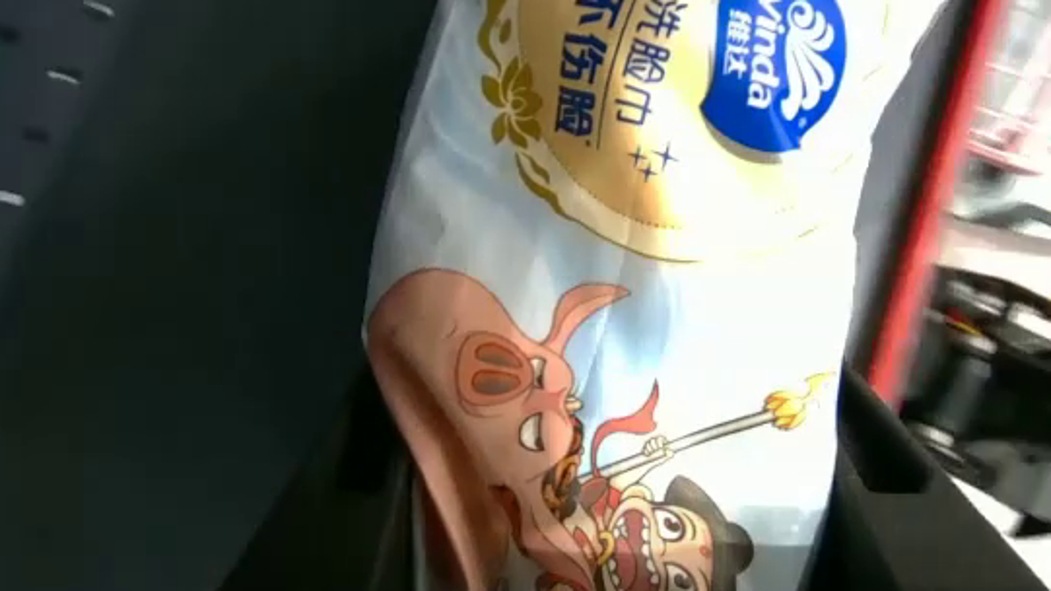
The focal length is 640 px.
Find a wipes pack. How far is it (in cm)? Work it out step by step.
Position in the image: (616, 249)
Edge pixels: (380, 227), (843, 337)
Apparent size = sqrt((843 - 380)^2 + (337 - 227)^2) = 476 px
Actual size: about 7.0 cm
Depth = focal length * actual size / apparent size = 640 * 7.0 / 476 = 9.4 cm
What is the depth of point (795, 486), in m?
0.088
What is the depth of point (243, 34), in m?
0.261
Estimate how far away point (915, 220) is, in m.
0.223
